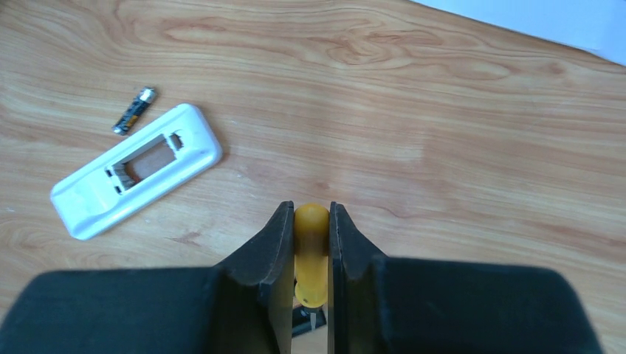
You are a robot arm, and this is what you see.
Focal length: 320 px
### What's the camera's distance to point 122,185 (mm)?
225

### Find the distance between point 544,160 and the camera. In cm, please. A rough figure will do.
22

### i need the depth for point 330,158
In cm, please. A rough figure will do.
23

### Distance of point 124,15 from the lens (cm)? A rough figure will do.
24

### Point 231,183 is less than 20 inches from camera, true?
yes

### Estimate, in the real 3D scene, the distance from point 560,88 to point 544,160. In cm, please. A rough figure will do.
5

